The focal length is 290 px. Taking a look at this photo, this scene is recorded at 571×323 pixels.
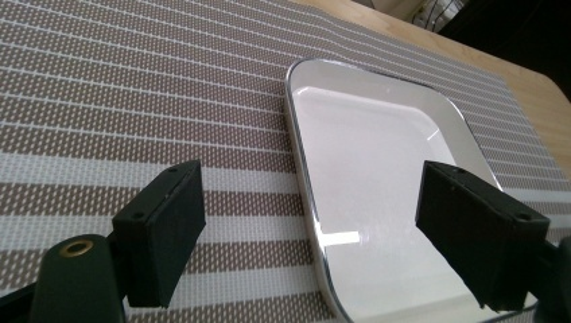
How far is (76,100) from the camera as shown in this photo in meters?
0.122

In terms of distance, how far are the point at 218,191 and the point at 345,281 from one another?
0.071 m

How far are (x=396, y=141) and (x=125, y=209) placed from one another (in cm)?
17.7

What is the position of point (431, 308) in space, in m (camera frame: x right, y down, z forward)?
(0.075, 0.076, 0.148)

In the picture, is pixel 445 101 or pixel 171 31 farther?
pixel 445 101

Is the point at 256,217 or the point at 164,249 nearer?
the point at 164,249

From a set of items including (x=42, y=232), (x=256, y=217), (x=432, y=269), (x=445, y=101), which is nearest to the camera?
(x=42, y=232)

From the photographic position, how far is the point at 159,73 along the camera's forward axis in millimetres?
145

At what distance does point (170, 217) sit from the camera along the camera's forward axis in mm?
72

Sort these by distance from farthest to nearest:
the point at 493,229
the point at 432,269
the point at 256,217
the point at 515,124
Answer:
the point at 515,124 > the point at 432,269 > the point at 256,217 > the point at 493,229

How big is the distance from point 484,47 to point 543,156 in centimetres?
107.0

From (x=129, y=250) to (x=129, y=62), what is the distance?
0.364ft

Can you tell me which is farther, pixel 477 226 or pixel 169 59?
pixel 169 59

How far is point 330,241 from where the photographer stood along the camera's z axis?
0.141 metres

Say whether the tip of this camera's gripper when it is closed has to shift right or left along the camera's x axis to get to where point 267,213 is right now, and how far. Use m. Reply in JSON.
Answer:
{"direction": "left", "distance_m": 0.018}

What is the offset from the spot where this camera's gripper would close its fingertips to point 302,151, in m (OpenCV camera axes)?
(-0.002, -0.011, 0.030)

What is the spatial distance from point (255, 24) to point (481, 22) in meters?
1.282

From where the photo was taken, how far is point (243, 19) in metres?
0.189

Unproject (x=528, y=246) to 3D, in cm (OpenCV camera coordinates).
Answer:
(5.4, 1.9, 6.4)

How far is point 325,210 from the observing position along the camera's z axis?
5.82 inches

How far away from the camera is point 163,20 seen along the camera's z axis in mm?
160

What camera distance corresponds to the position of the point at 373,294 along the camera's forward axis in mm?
138

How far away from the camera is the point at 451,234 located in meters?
0.082

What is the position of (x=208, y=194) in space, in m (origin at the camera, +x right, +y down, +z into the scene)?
(-0.033, 0.015, 0.127)

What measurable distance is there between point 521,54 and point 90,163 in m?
1.403

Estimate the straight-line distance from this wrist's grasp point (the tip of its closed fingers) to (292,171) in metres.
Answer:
0.040

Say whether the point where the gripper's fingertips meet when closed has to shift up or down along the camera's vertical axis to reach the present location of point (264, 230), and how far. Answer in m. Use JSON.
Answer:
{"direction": "down", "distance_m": 0.025}
